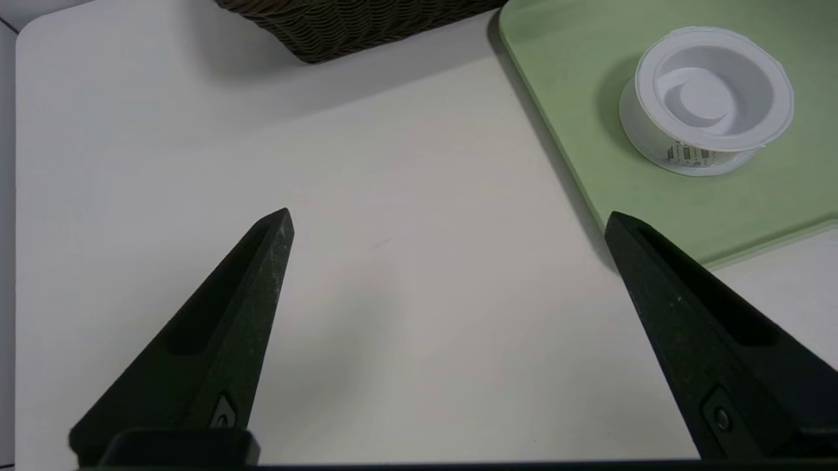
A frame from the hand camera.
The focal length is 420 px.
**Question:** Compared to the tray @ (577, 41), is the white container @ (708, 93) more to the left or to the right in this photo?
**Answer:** right

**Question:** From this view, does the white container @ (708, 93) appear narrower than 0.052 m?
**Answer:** no

